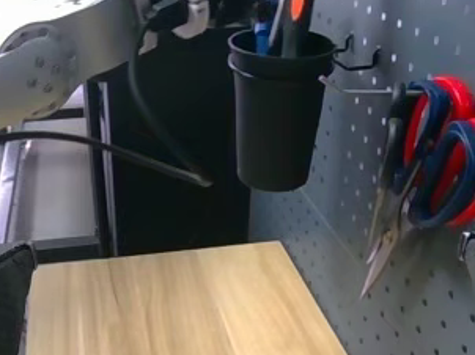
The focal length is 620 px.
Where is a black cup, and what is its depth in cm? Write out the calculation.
Pixel: (287, 134)
Edge pixels: (236, 109), (319, 113)
Size in the image = sqrt((319 - 236)^2 + (113 - 109)^2) = 83 px
Physical size: about 6.3 cm
Depth = focal length * physical size / size in the image = 620 * 6.3 / 83 = 47.1 cm
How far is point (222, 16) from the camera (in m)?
0.38
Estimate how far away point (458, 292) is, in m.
0.37
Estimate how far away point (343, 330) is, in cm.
55.3
